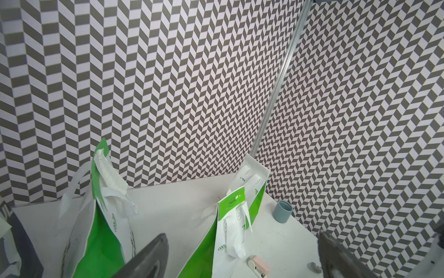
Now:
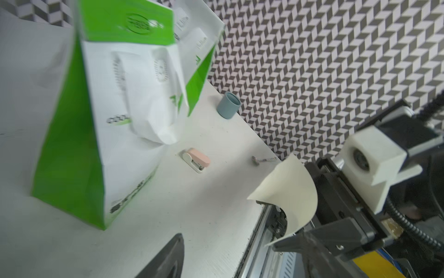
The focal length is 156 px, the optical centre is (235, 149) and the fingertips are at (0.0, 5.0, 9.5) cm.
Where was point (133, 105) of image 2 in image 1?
[227, 239]
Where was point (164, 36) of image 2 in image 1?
[240, 199]
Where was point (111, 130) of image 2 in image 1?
[218, 253]
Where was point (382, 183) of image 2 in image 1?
out of view
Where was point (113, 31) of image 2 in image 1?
[224, 211]
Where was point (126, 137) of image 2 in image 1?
[223, 256]
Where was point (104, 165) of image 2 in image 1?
[212, 273]
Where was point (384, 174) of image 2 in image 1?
out of view
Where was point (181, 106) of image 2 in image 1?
[248, 228]
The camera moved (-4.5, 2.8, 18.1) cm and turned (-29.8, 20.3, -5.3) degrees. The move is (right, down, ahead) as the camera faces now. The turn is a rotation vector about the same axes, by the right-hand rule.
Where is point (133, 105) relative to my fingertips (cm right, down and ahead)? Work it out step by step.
In image 1: (227, 239)
Lens distortion: small, but non-square pixels can throw off triangulation
Depth ≈ 14.8 cm
Right of the camera ≈ -9.8 cm
Down from the camera ≈ -3.9 cm
Offset = (right, down, depth) − fingertips = (-9.8, -3.9, 14.8) − (0.0, 5.0, 9.5) = (-9.8, -8.9, 5.3) cm
Between the fingers? no
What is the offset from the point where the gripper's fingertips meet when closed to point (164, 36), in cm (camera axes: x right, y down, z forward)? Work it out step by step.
In image 1: (240, 199)
Lens distortion: small, but non-square pixels can throw off triangulation
Depth ≈ 16.9 cm
Right of the camera ≈ -7.8 cm
Down from the camera ≈ -11.4 cm
Offset = (right, down, depth) − fingertips = (-7.8, -11.4, 16.9) − (0.0, 5.0, 9.5) = (-7.8, -16.4, 7.4) cm
Between the fingers? no
